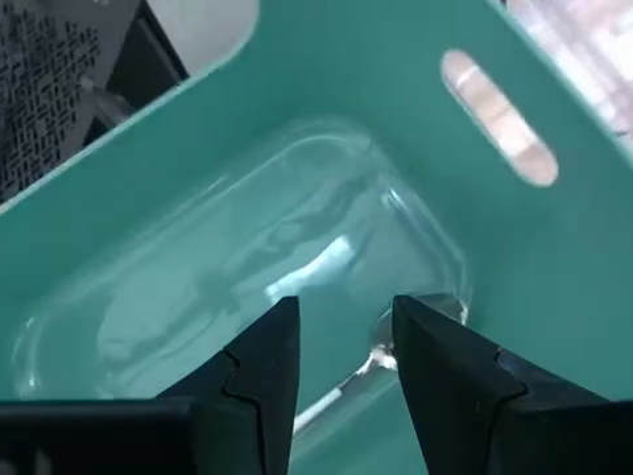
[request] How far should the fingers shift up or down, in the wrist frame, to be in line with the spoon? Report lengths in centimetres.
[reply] 8.1 down
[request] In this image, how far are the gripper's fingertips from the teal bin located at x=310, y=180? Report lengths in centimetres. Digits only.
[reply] 14.3
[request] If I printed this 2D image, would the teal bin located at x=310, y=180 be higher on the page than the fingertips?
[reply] Yep
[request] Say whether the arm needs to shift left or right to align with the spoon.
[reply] right
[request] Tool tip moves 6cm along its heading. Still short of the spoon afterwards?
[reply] Yep
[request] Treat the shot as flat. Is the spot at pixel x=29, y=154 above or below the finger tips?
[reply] Above
